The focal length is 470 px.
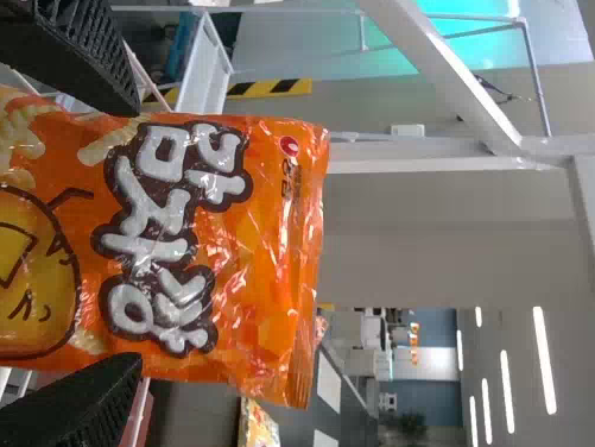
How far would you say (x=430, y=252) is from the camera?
1.619 meters

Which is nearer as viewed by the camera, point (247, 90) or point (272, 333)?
point (272, 333)

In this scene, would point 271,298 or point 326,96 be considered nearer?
point 271,298

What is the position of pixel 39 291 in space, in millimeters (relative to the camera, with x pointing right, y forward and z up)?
(-115, 215, -31)

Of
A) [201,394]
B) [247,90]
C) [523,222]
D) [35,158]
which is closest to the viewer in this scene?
[35,158]

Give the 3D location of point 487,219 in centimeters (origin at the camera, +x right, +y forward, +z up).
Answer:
(59.1, 142.0, 1.3)

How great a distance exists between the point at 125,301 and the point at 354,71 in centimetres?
175.4

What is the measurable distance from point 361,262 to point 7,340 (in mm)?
1558

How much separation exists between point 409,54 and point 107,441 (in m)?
0.198

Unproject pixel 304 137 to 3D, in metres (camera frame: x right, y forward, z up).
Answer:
(0.005, 0.281, 0.051)

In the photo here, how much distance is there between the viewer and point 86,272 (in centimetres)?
21.8

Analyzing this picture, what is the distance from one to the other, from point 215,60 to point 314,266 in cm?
162.3

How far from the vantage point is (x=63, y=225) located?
218 millimetres

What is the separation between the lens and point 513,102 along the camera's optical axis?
153.7cm

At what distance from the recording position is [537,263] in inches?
63.33

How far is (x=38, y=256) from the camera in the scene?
215 mm

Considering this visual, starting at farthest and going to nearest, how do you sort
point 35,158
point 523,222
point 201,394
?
point 523,222, point 201,394, point 35,158

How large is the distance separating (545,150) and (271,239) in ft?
0.559

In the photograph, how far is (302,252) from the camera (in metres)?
0.266

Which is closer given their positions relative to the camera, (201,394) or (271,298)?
(271,298)

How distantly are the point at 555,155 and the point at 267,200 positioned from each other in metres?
0.171

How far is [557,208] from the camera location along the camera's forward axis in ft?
4.499

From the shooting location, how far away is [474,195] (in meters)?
1.454
